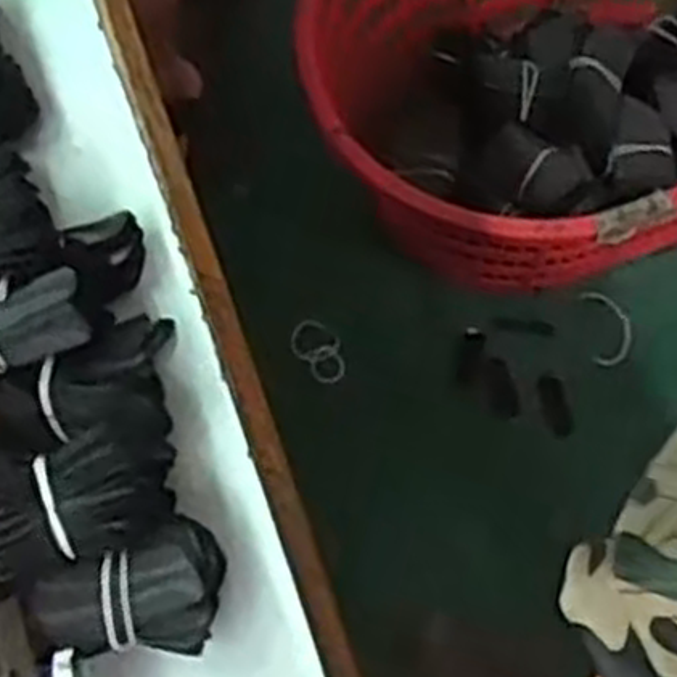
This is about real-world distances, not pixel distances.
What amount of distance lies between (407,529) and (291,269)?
346 mm

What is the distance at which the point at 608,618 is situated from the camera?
40.8cm

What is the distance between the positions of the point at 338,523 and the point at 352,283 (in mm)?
291

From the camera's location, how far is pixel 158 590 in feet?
1.702

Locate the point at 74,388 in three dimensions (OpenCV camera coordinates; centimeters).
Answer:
(-11.7, 2.2, 55.0)

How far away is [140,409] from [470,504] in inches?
34.43

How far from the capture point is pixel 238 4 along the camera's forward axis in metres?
1.534

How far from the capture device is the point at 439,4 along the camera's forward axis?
148.5 centimetres

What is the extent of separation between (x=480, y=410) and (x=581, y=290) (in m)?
0.185

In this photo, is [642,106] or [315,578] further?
[642,106]

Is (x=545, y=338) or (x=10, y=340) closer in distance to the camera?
(x=10, y=340)

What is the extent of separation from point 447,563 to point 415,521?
0.058 meters

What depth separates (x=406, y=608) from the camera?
1.258m

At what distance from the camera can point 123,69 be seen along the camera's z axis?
0.675 meters

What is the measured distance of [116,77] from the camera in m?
0.671

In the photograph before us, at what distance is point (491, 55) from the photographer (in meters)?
1.473

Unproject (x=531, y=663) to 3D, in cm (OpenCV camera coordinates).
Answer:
(19.9, 33.3, 125.8)

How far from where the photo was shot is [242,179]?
1.509 metres

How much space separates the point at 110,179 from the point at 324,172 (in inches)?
33.96

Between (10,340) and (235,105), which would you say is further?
(235,105)

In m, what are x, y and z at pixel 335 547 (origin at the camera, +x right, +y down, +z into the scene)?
(-0.003, 0.230, 1.353)

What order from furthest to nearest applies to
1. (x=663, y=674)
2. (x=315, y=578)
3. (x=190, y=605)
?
(x=315, y=578), (x=190, y=605), (x=663, y=674)

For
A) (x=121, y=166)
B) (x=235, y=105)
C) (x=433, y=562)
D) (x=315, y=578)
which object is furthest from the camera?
(x=235, y=105)
